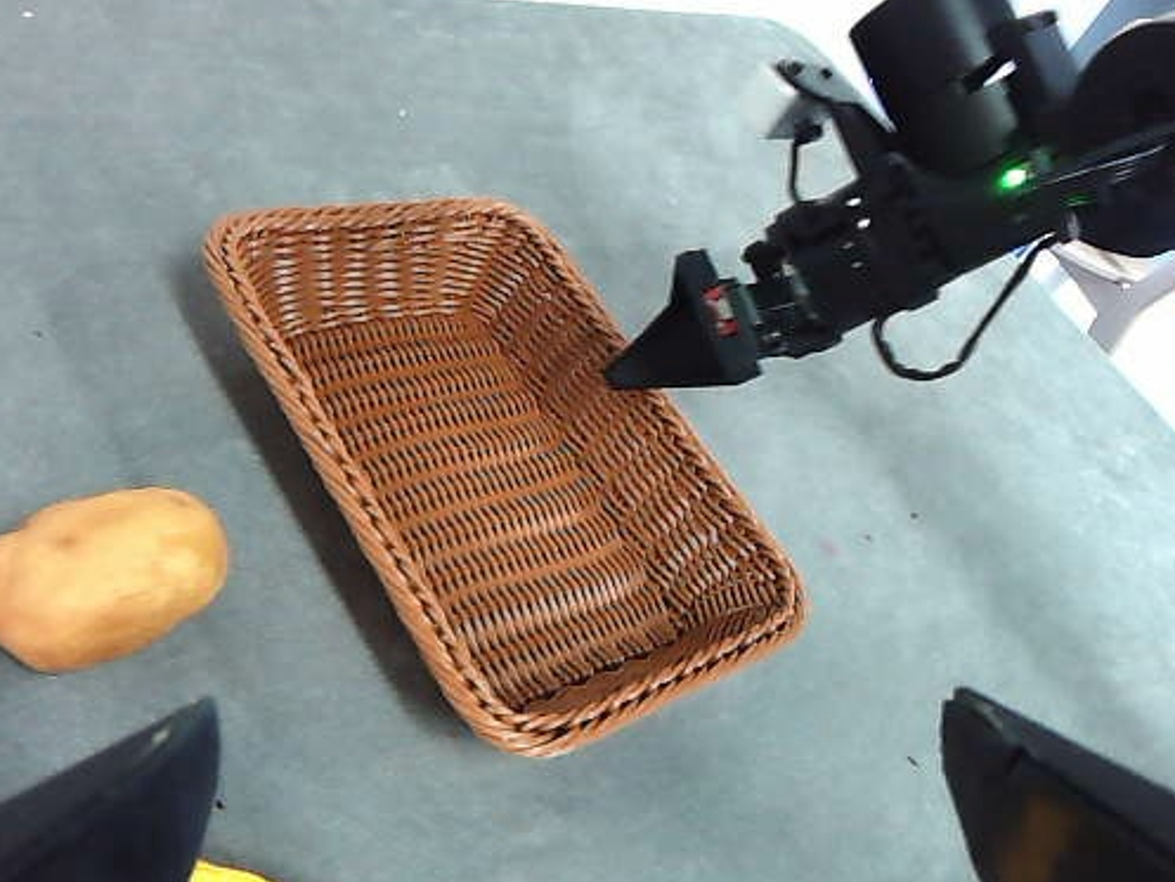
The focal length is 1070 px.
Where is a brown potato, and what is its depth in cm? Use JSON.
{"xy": [98, 575], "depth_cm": 38.5}
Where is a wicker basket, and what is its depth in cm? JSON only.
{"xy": [575, 568], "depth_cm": 54.1}
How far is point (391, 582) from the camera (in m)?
0.43
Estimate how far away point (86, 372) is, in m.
0.50
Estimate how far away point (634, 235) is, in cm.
75.9
